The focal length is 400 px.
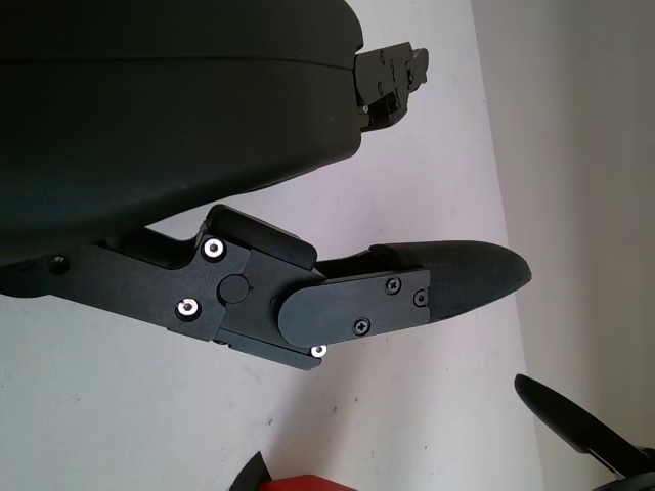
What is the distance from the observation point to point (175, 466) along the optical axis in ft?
0.483

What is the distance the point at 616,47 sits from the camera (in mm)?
374

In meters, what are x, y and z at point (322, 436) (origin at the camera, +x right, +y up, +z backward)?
(-0.002, -0.102, -0.209)

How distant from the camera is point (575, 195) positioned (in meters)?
0.439

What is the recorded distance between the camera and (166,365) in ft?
0.481

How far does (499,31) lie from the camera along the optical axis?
401 millimetres

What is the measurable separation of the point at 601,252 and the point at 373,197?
349mm

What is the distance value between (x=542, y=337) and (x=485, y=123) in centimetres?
29.4

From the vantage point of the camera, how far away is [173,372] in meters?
0.148

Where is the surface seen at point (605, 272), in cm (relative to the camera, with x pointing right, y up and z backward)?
(32.2, -3.6, -46.0)

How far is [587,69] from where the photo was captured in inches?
15.32

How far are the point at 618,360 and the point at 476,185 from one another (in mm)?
317

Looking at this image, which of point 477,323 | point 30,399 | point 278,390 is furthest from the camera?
point 477,323

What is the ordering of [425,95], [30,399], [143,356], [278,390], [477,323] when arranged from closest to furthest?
[30,399] → [143,356] → [278,390] → [425,95] → [477,323]

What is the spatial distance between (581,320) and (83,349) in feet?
1.784

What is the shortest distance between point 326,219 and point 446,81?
0.206 meters

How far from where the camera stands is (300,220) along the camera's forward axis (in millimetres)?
202

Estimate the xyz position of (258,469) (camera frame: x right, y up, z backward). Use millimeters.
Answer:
(-30, -101, -176)

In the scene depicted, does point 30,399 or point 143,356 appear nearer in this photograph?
point 30,399

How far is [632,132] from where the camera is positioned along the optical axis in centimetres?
39.5

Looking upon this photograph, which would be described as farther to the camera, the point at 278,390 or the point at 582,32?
the point at 582,32

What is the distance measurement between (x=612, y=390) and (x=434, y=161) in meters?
0.435

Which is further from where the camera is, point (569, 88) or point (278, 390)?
point (569, 88)
